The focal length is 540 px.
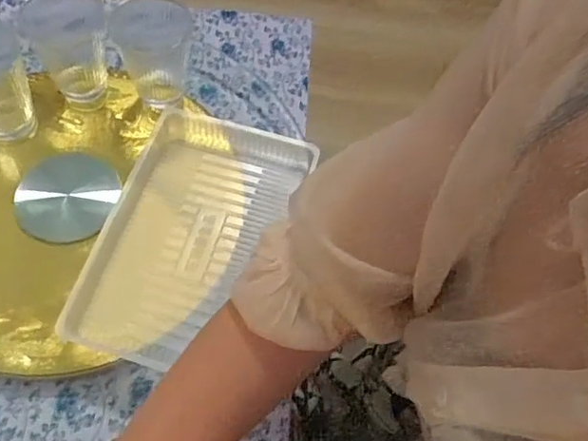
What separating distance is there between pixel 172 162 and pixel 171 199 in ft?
0.138

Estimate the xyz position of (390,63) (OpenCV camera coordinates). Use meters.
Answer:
(0.270, -0.442, 1.532)

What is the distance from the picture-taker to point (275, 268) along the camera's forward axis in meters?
0.316

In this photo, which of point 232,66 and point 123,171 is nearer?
point 123,171

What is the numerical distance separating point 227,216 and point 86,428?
8.36 inches

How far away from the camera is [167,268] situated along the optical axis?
0.454m

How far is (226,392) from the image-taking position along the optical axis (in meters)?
0.310

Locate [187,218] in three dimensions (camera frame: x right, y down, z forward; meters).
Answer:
(-0.098, -0.002, 0.488)

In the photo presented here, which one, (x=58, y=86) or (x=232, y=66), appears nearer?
(x=58, y=86)

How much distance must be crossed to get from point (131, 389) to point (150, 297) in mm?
77

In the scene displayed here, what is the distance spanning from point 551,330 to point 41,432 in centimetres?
37.7

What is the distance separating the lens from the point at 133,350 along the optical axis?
16.60 inches

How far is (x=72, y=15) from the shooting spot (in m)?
0.632

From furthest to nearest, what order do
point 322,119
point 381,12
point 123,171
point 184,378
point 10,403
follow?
point 381,12 > point 322,119 > point 123,171 > point 10,403 > point 184,378

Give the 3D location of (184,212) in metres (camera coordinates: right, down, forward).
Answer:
(-0.101, -0.007, 0.490)

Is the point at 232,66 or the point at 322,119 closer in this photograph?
the point at 232,66

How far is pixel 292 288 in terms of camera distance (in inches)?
12.27

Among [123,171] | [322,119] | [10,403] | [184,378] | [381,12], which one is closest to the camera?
[184,378]

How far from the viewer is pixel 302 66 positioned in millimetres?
645

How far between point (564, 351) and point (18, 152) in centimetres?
49.5

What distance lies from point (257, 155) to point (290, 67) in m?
0.162

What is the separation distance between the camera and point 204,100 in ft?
1.974

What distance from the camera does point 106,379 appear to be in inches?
17.27
